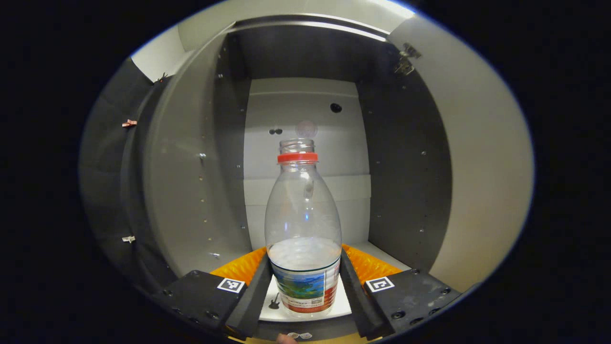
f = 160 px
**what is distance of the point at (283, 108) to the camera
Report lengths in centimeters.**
40.7

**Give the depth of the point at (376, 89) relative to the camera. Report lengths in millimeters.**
332

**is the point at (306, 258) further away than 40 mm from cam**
Yes.

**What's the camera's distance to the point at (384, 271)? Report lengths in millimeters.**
77

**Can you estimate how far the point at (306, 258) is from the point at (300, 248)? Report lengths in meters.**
0.010

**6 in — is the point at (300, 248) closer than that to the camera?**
Yes.

